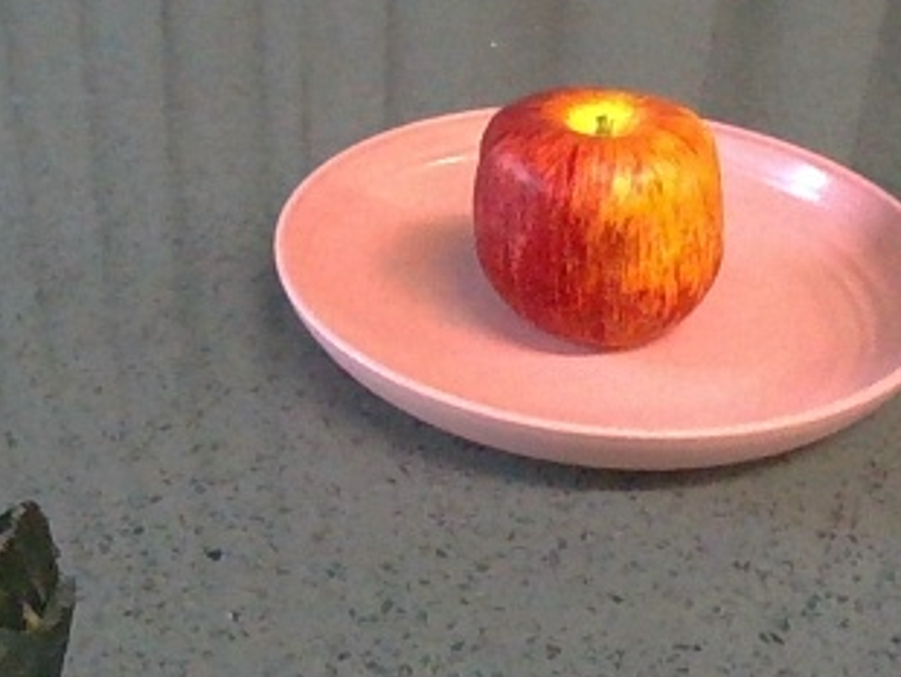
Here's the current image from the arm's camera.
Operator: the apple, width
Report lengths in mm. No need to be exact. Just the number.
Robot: 67
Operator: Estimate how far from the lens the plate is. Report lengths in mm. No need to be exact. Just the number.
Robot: 341
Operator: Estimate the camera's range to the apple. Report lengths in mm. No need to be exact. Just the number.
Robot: 300
